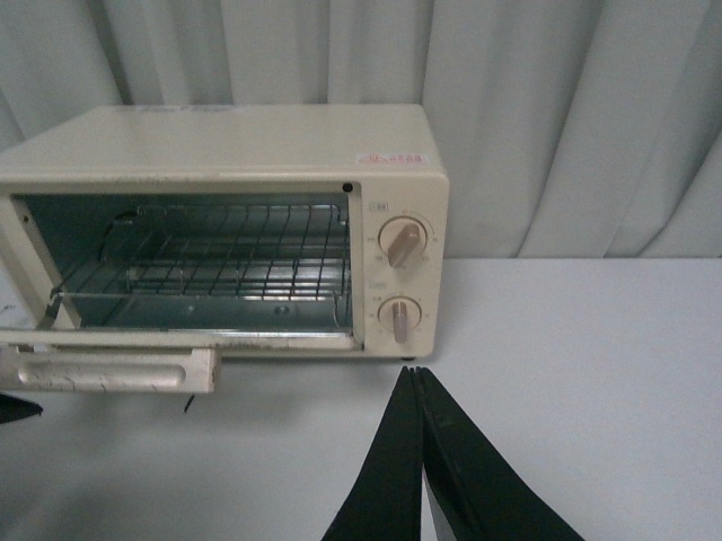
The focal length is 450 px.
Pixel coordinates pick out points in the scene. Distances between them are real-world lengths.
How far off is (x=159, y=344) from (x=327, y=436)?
0.172 m

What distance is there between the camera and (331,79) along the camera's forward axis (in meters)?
0.463

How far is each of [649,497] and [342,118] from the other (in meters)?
0.406

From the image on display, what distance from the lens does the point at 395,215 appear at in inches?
12.98

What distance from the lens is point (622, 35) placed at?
0.409m

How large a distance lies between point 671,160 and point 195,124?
51.1 cm

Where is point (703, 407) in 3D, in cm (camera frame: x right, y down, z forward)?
(30.6, 11.8, 39.9)

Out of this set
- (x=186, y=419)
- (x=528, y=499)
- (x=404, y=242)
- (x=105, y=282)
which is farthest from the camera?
(x=105, y=282)

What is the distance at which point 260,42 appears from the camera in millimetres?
439

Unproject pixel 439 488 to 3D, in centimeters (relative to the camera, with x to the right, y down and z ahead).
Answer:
(1.4, 3.7, 7.8)

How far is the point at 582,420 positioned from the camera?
388 mm

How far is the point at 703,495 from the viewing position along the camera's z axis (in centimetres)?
33.3

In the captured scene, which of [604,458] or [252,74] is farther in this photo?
[252,74]

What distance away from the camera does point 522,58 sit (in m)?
0.448

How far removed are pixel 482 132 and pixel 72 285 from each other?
1.440ft

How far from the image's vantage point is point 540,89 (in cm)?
46.9

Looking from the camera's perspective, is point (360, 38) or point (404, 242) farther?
point (360, 38)
